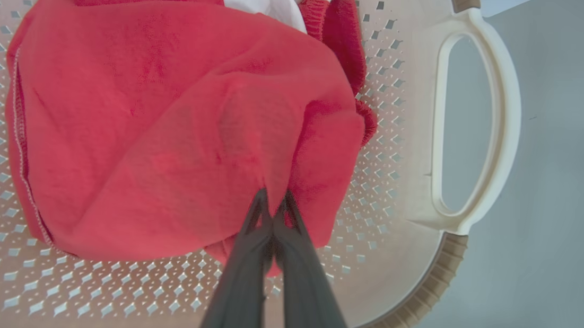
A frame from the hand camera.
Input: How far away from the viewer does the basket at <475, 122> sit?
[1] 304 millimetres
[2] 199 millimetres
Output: [1] 304 millimetres
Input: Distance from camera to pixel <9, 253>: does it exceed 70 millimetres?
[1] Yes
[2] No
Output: [1] Yes
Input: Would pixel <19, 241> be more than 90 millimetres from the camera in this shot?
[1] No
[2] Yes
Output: [2] Yes
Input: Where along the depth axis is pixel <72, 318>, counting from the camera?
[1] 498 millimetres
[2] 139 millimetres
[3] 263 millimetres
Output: [2] 139 millimetres
